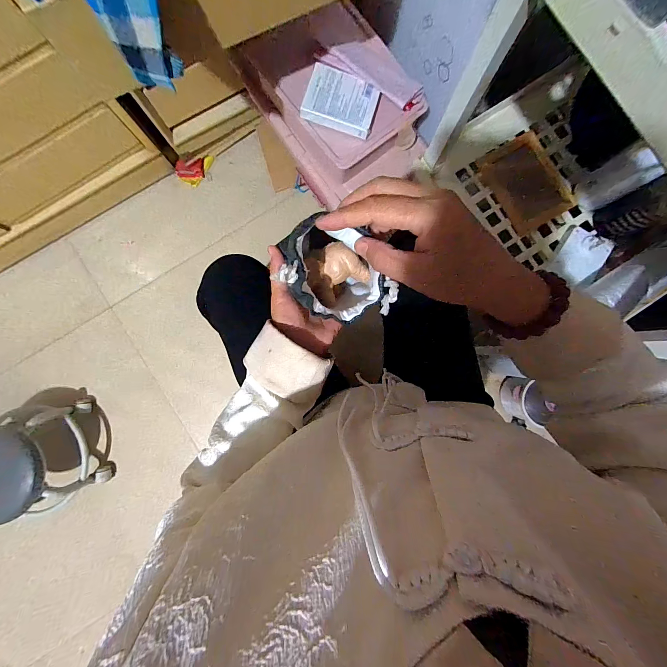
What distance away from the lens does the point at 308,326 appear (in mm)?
354

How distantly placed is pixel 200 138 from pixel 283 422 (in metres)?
0.96

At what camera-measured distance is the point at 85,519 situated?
0.91m

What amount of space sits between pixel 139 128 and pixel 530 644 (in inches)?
44.99

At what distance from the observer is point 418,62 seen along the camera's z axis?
2.155 ft

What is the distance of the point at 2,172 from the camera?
0.72 meters

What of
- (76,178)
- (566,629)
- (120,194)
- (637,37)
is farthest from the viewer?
(120,194)

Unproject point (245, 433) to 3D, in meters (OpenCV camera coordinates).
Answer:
(-0.098, 0.111, 0.336)

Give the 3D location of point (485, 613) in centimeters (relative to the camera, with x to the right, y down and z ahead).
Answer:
(6.3, 11.7, 12.6)

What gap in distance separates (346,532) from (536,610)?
9.4cm

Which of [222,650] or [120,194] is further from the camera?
[120,194]

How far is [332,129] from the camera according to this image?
0.61 meters

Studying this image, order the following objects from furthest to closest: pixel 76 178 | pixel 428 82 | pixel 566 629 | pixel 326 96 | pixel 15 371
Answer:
1. pixel 15 371
2. pixel 76 178
3. pixel 428 82
4. pixel 326 96
5. pixel 566 629

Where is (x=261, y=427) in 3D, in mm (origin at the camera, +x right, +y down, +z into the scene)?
(-81, 105, 341)

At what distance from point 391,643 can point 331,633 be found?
3.0 cm

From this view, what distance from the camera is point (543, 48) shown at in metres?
0.57

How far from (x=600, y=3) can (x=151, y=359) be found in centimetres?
114.5

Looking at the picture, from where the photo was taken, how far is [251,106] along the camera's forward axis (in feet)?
2.97

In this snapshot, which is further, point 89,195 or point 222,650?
point 89,195

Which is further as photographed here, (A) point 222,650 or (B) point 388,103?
(B) point 388,103

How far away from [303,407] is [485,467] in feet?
0.67

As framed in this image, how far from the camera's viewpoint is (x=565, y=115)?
24.57 inches

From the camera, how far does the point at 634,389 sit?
0.826ft
